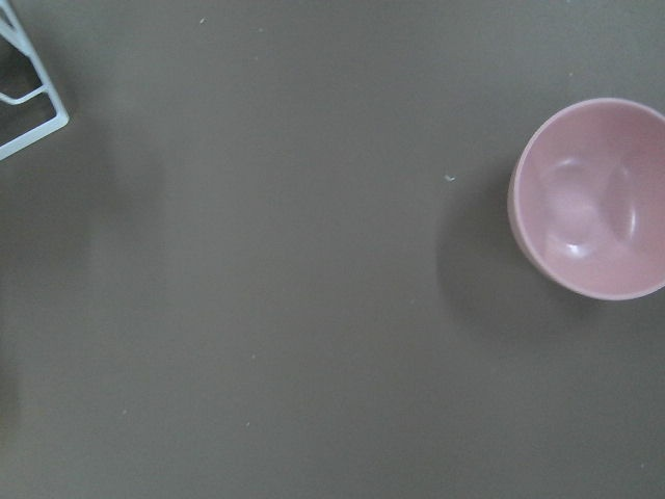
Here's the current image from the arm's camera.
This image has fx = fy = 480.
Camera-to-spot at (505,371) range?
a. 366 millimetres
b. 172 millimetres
a.

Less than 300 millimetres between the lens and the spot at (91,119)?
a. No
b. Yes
a.

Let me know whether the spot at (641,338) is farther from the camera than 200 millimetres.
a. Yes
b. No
a.

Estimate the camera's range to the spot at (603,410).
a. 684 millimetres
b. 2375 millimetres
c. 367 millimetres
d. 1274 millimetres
c.

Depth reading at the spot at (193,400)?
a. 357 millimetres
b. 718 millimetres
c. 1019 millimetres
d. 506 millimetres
a.

